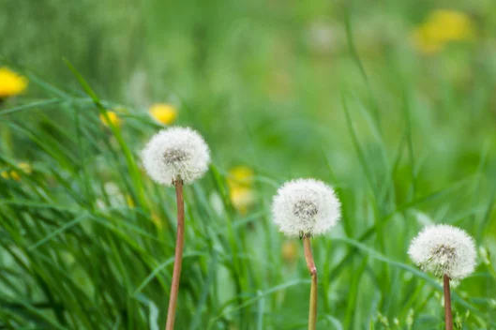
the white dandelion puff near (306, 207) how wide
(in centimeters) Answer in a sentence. A grasp on the white dandelion puff near (306, 207) requires a jaw opening of about 4.4 cm.
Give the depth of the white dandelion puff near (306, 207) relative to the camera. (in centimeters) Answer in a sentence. Measured from the camera, the white dandelion puff near (306, 207) is 68.0 cm away.
